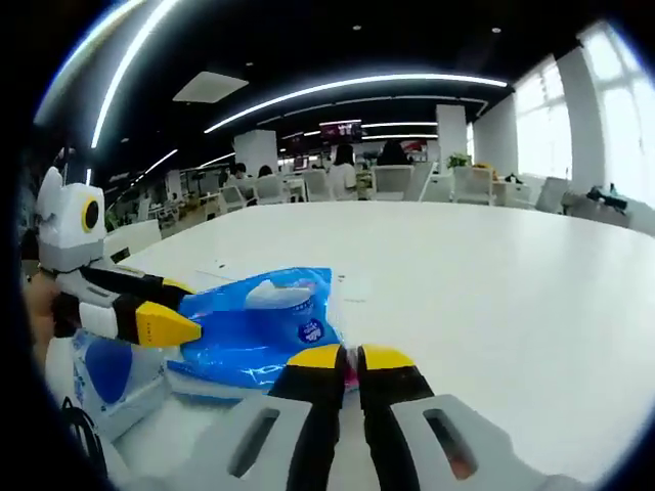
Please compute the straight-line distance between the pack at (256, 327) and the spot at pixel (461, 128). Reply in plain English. Estimated: 6.20 m.
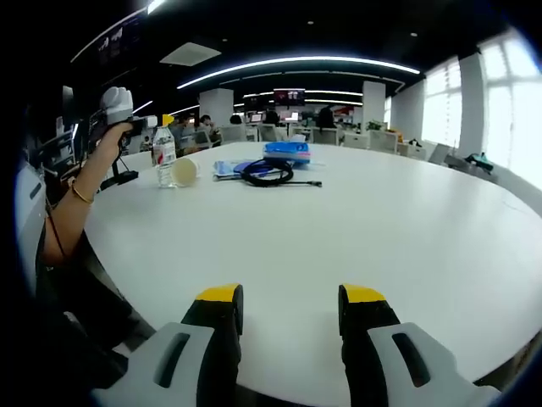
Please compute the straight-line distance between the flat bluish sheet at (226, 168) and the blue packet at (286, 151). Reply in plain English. Estimated: 0.18 m.
